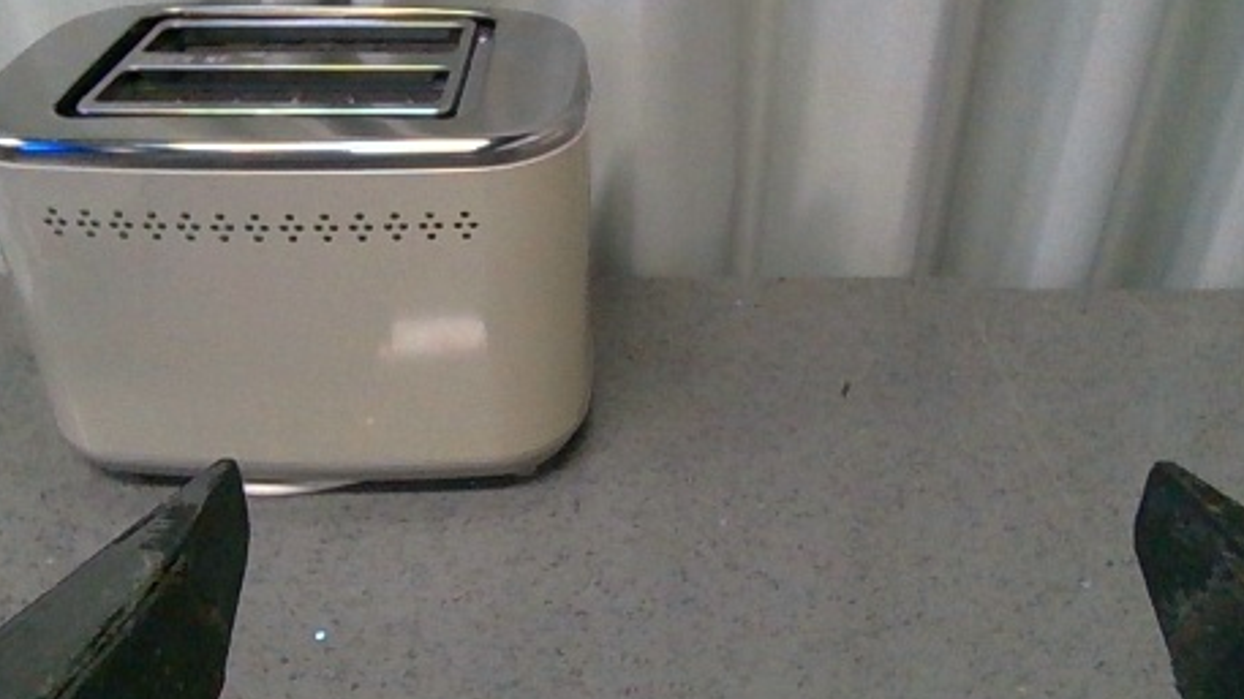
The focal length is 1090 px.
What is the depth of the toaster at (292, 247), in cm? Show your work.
True size: about 23.6 cm
Endpoints: (1, 247), (586, 247)
Apparent size = 586 - 1 = 585 px
Distance from the camera = focal length * true size / apparent size = 1090 * 23.6 / 585 = 44.0 cm
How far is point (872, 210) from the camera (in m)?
0.644
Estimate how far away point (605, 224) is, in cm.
66.5
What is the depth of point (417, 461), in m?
0.480
